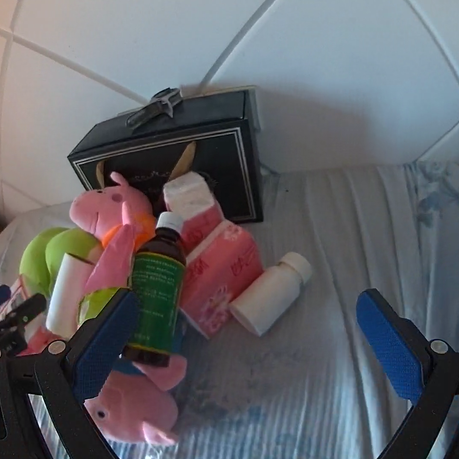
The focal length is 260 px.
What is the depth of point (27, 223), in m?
0.514
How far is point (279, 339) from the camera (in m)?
0.270
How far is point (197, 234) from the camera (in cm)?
29.4
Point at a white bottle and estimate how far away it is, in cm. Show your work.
Pixel: (275, 293)
Endpoints: (259, 277), (289, 308)
Apparent size = sqrt((289 - 259)^2 + (308 - 277)^2) = 43 px
Physical size: about 4.8 cm
Depth = focal length * physical size / apparent size = 260 * 4.8 / 43 = 29.0 cm
